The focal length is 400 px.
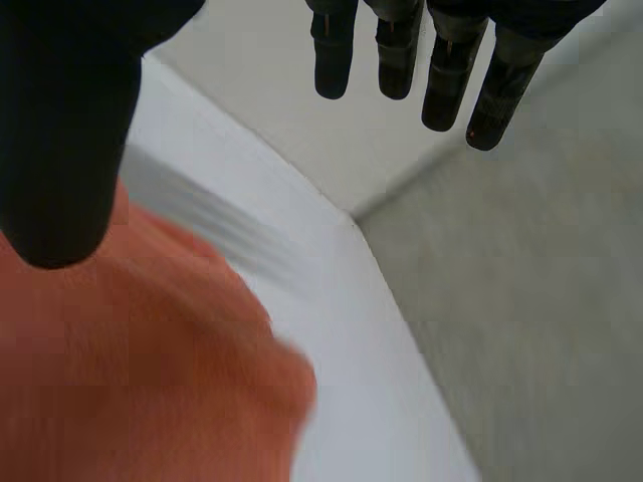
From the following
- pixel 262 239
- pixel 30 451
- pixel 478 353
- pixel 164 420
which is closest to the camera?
pixel 30 451

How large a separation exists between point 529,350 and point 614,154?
349 mm

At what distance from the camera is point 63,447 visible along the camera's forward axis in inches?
6.87

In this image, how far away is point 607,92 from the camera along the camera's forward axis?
0.688 m

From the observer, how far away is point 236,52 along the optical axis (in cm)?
56.9

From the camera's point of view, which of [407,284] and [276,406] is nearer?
[276,406]

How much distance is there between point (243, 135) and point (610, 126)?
608mm

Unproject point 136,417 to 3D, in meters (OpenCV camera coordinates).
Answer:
(-0.096, 0.095, 0.207)

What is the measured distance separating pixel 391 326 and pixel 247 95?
0.434 meters

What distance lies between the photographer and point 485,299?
0.657 meters

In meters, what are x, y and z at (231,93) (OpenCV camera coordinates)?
(-0.132, -0.220, 0.605)

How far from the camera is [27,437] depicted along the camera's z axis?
16.7cm

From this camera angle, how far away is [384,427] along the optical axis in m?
0.427

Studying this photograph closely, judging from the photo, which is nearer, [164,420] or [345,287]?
[164,420]

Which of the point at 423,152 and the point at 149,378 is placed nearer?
the point at 149,378

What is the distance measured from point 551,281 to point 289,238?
0.413 meters

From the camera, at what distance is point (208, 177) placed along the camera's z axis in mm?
429

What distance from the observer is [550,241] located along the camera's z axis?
0.635 m

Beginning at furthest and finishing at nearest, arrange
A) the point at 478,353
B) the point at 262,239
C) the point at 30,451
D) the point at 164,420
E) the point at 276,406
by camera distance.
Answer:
the point at 478,353 → the point at 262,239 → the point at 276,406 → the point at 164,420 → the point at 30,451

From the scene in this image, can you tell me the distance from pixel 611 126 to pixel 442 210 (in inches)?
12.09

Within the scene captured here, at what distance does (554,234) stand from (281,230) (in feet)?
1.463

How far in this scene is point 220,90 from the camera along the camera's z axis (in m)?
0.598

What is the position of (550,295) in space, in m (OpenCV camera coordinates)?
(0.354, 0.089, 0.600)
